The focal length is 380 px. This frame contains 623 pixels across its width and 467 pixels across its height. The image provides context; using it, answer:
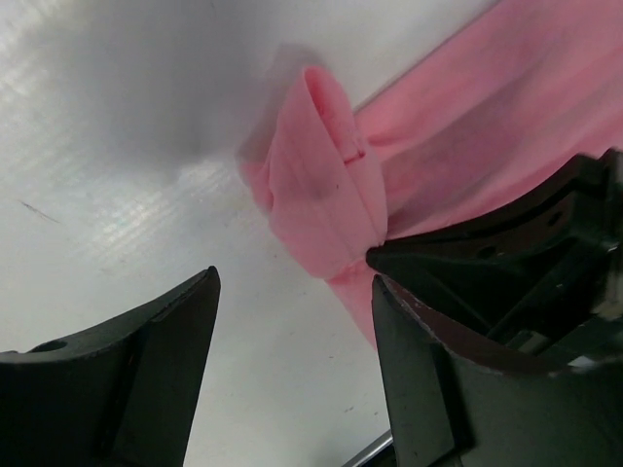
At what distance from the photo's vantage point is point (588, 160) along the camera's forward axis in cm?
15.2

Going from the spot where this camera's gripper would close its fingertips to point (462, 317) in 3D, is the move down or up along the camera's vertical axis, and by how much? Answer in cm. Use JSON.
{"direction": "down", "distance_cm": 2.5}

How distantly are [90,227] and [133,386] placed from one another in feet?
0.412

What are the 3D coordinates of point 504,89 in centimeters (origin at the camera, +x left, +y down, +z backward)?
(-11.9, -9.0, -23.1)

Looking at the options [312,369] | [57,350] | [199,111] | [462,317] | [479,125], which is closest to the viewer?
[57,350]

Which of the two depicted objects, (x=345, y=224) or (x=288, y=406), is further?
(x=288, y=406)

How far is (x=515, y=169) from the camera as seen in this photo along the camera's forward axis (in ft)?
0.860

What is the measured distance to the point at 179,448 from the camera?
0.110m

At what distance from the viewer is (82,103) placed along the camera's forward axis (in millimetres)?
154

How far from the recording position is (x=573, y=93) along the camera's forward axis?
25.8 cm

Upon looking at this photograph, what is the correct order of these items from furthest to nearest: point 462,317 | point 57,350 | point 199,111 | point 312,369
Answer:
point 312,369 → point 462,317 → point 199,111 → point 57,350

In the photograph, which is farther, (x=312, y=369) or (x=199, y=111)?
(x=312, y=369)

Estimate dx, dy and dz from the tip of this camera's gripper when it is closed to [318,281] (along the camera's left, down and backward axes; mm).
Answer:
(-12, 13, -108)

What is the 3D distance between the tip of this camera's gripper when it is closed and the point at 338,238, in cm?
6.2

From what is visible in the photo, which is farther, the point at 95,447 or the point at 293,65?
the point at 293,65

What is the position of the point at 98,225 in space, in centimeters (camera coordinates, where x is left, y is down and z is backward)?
(10.1, -0.5, -18.1)

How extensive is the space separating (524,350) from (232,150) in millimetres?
165

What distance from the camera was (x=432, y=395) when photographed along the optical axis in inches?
3.05

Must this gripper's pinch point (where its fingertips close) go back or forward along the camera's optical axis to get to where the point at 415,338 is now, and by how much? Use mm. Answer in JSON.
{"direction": "back", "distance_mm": 58}

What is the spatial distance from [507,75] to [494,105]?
0.018m

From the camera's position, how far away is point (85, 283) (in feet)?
0.633

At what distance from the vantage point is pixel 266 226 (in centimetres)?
21.9

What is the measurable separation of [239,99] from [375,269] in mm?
122

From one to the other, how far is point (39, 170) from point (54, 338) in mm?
94

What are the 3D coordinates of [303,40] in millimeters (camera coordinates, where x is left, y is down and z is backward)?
(3, -91, -176)

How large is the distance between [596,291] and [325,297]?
0.163 m

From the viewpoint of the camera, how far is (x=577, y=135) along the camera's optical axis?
27.1 centimetres
